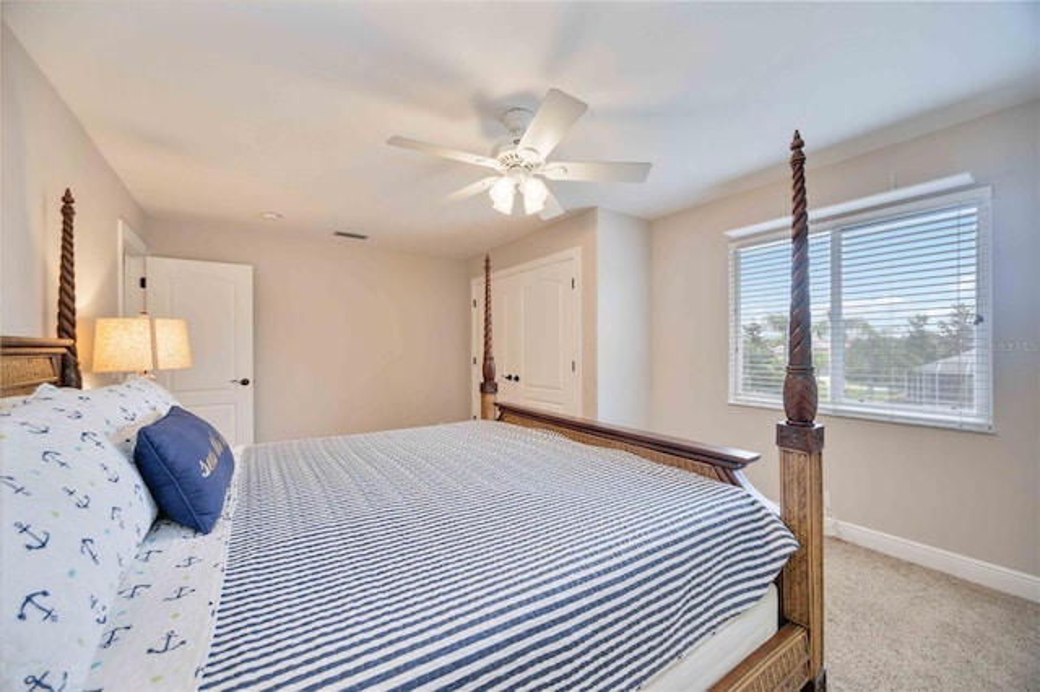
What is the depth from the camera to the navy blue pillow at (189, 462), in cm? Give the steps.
Opposite edges: (183, 408), (183, 527)
Actual span parallel to the image plane ≈ 28.3 cm
Span in pixels = 527 - 408 = 119 px
Focal length ≈ 420 px
Distance = focal length · actual span / span in pixels = 420 · 28.3 / 119 = 99.9 cm
